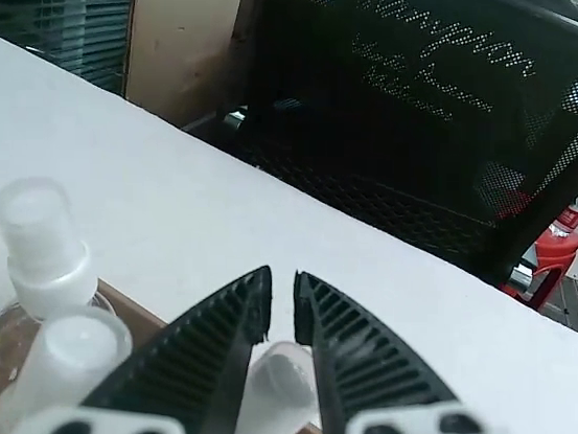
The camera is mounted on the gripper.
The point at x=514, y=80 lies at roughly 52.7 cm from the camera.
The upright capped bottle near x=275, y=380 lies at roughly 13.8 cm from the camera.
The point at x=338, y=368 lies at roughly 9.6 cm from the camera.
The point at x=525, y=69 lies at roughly 51.5 cm from the camera.
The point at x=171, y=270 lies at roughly 34.4 cm from the camera.
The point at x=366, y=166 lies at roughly 68.0 cm from the camera.
